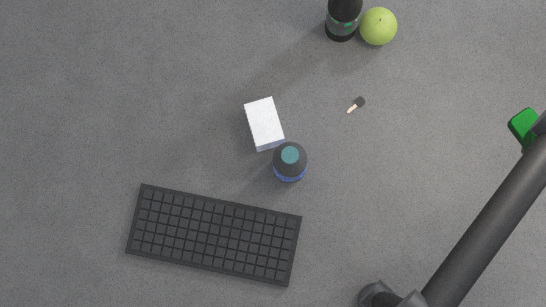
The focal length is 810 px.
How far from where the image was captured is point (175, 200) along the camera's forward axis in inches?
58.03

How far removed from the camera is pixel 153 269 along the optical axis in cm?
147.0

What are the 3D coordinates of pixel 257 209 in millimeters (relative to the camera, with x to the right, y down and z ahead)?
(-28, 102, 1471)

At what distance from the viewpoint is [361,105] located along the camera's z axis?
59.54 inches

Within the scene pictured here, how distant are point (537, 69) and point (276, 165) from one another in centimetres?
53.6

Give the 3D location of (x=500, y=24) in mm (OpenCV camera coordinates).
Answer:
(431, -245, 1538)

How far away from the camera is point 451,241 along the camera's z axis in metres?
1.470

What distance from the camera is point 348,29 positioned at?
1.465 m

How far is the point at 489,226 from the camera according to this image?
34.64 inches

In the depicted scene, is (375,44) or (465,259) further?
(375,44)

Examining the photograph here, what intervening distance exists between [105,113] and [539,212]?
0.822 m

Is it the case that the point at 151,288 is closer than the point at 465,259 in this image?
No

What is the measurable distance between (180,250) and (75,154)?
269 millimetres

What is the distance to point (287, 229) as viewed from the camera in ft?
4.795

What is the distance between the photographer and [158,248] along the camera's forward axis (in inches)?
57.47

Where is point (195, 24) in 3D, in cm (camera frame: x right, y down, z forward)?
(-14.8, -24.7, 154.8)

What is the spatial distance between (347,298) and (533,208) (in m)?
0.378

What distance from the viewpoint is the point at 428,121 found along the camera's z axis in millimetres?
1508

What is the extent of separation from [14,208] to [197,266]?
356 mm

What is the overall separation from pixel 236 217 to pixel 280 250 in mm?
98
